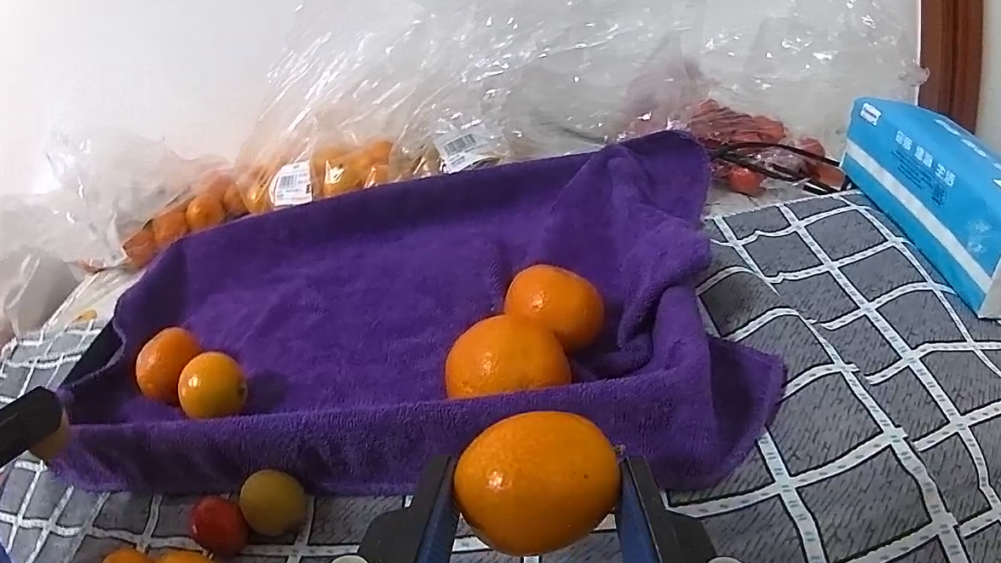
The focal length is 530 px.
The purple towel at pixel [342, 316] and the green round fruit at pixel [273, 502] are 12.8 cm apart.
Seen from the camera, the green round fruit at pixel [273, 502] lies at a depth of 16.4 cm.
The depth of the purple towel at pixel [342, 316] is 27.0 cm.
